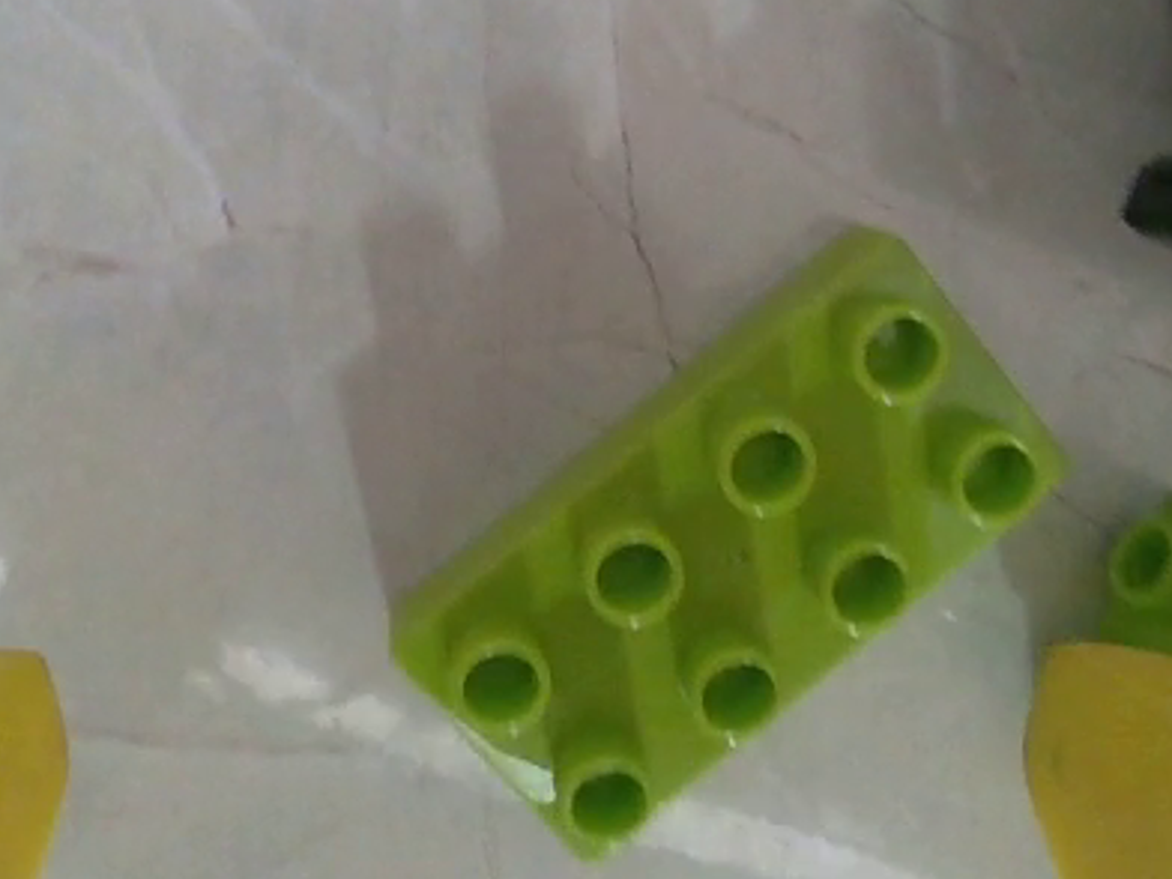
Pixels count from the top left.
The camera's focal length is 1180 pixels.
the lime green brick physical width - 0.032 metres.
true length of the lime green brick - 0.061 metres.
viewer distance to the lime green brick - 0.112 metres.
